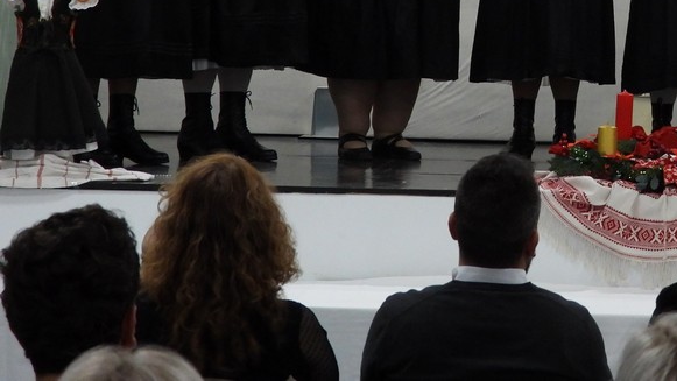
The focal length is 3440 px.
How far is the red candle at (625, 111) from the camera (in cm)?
1135.0
